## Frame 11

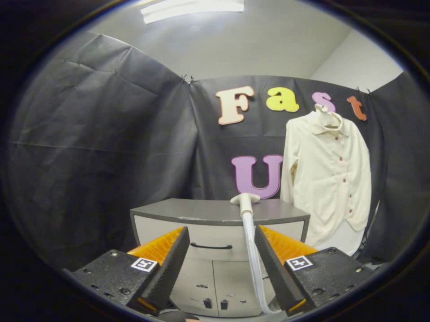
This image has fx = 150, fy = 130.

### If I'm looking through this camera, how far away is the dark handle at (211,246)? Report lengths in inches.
12.4 inches.

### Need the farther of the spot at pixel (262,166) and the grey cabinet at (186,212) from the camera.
The spot at pixel (262,166).

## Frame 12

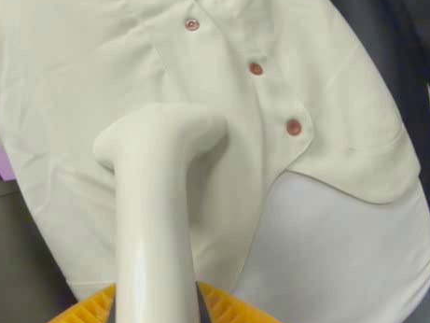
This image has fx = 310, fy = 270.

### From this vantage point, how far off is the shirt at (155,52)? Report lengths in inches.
10.7 inches.

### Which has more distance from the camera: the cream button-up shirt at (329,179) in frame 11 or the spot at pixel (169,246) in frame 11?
The cream button-up shirt at (329,179) in frame 11.

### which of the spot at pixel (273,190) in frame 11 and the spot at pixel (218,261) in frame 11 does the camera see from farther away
The spot at pixel (273,190) in frame 11.

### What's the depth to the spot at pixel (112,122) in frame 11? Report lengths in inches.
18.4 inches.

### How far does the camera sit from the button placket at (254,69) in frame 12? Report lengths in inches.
11.3 inches.

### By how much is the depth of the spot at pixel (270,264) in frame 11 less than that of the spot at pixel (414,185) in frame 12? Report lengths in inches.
8.6 inches.

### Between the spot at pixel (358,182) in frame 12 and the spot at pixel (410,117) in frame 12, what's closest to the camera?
The spot at pixel (358,182) in frame 12.

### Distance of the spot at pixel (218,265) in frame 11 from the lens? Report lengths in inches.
11.9 inches.

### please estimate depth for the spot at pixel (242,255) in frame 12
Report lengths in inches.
10.1 inches.

